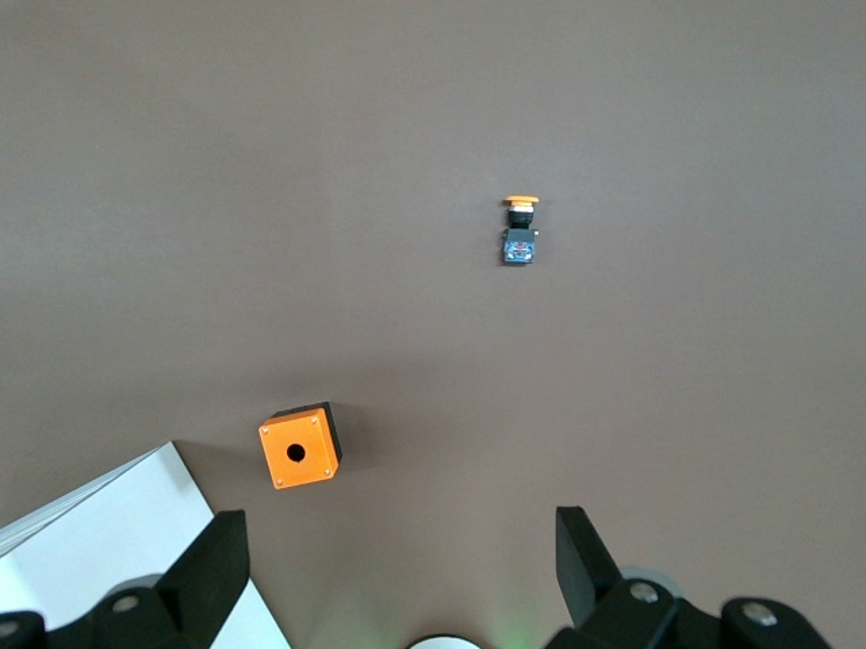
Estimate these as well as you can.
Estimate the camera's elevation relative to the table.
64.3 cm
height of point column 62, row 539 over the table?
23.1 cm
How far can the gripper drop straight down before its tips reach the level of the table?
48.8 cm
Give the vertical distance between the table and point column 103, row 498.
16.5 cm
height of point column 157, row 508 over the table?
10.1 cm
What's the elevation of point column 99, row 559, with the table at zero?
20.9 cm
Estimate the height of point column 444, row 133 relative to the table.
0.0 cm
